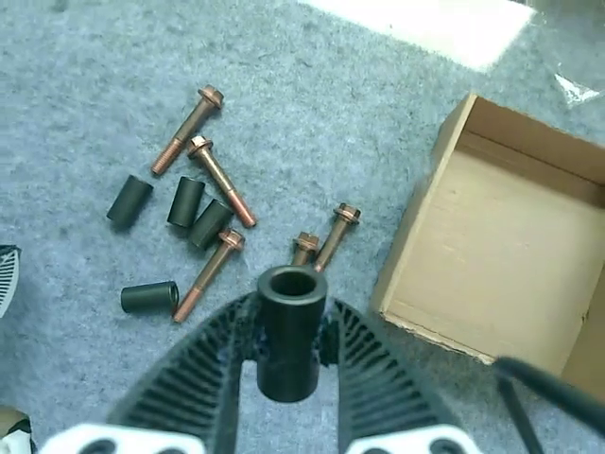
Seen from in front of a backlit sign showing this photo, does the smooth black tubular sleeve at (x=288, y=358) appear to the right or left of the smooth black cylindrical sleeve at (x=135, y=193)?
Right
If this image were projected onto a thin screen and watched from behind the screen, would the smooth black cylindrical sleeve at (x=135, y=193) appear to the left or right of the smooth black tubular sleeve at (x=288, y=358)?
Right
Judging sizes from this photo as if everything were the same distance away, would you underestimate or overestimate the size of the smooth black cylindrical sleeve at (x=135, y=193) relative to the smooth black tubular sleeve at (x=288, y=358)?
Underestimate
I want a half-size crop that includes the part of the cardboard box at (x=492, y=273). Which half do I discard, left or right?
Left
